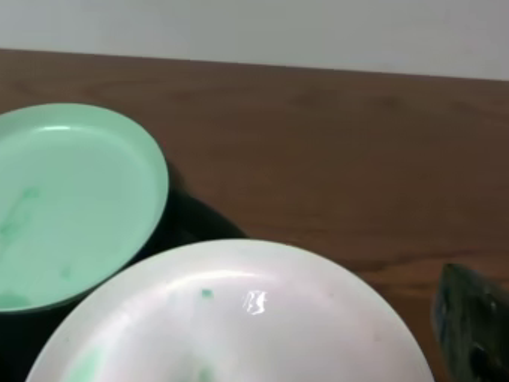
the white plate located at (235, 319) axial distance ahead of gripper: 12.9 centimeters
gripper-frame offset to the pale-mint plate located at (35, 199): 11.0 centimeters left, then 11.9 centimeters down, then 22.3 centimeters forward
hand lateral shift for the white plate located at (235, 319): 2.7 centimeters right
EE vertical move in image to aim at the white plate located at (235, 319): down
